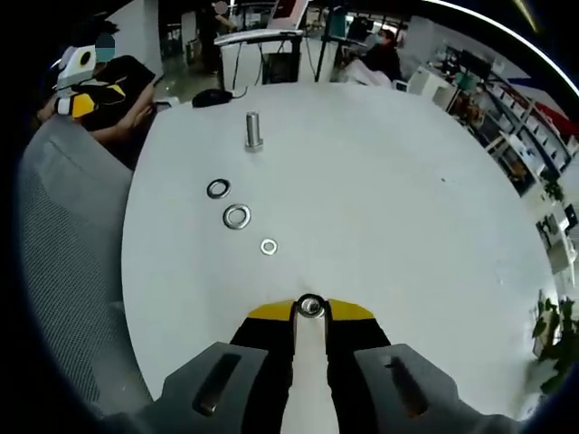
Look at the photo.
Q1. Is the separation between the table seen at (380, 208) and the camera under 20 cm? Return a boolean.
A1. False

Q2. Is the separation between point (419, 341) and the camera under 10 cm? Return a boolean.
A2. False

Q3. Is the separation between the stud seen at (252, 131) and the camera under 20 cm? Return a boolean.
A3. False

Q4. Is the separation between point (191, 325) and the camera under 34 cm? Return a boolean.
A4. True

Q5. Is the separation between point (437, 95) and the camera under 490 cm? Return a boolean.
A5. True

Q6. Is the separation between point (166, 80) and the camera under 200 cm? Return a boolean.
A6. False

